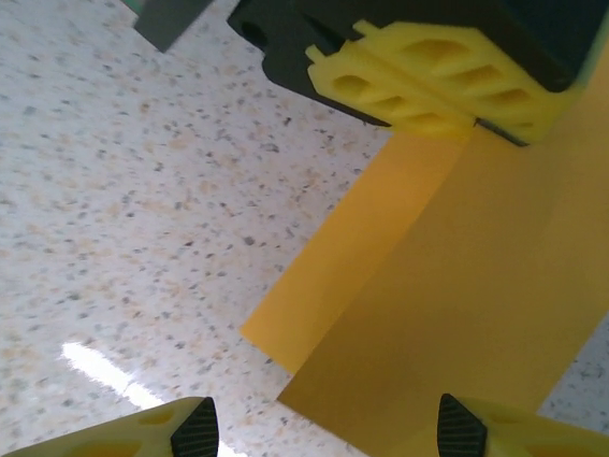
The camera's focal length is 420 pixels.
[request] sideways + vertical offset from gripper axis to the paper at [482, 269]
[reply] 3.9 cm right; 2.4 cm up
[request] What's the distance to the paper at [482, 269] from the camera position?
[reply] 10.6 cm
